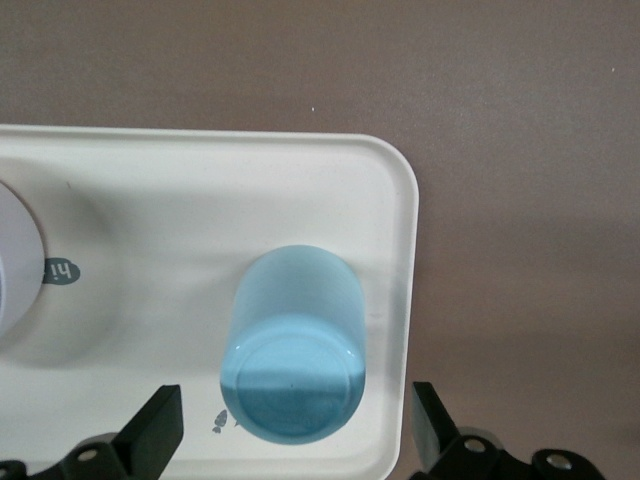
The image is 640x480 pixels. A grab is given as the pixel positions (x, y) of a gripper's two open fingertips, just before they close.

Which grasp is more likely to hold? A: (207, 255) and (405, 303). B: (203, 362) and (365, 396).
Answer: B

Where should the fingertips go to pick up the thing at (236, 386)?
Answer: [[205, 338], [382, 337]]

